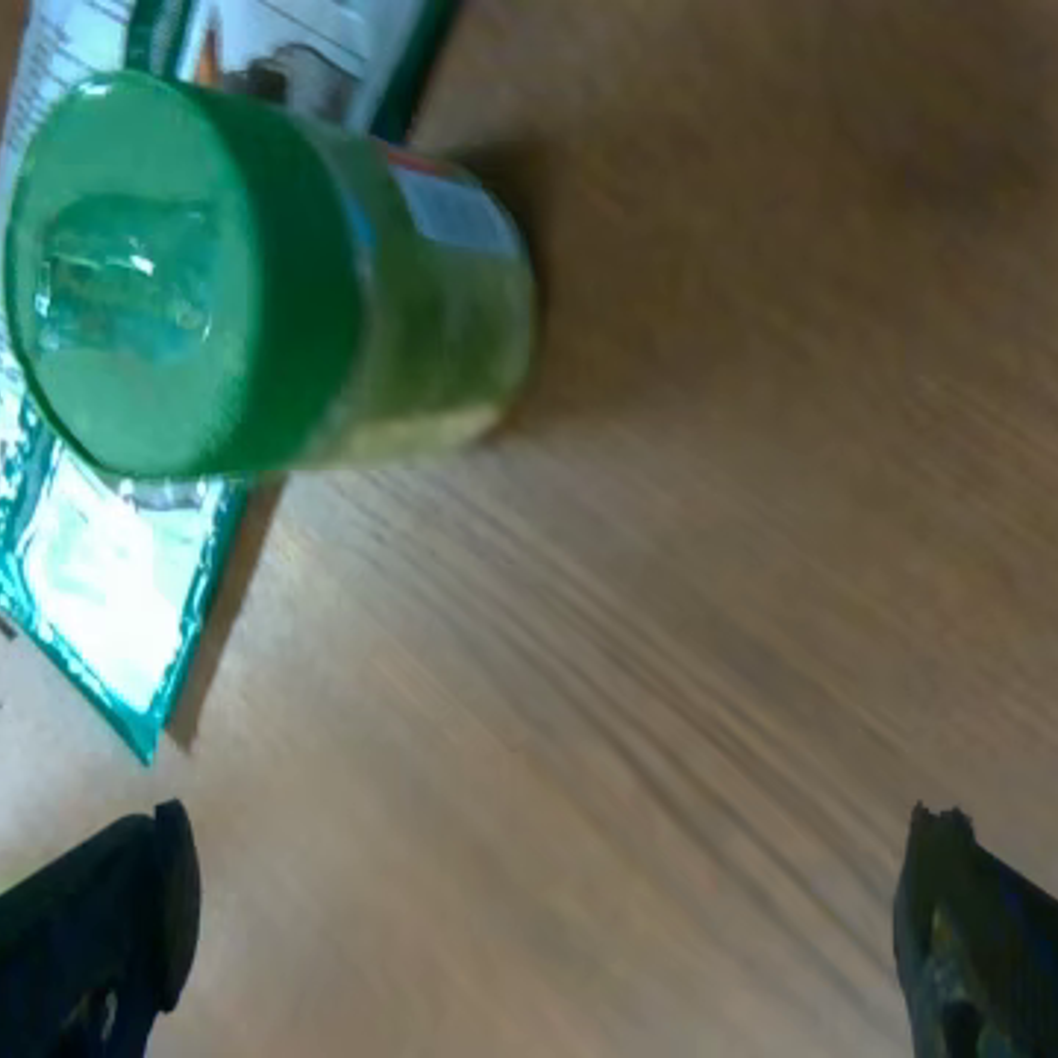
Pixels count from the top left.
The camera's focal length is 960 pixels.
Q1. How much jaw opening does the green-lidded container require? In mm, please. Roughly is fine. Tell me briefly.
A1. The green-lidded container measures 59 mm across.

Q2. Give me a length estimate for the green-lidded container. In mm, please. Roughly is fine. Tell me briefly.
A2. The length of the green-lidded container is about 99 mm.

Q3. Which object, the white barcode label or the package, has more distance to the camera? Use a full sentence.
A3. Looking at the white barcode label and the package, the one further back is the package.

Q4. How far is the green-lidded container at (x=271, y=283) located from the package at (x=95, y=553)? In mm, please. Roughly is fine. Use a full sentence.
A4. The Euclidean distance from the green-lidded container at (x=271, y=283) to the package at (x=95, y=553) measures 169 mm.

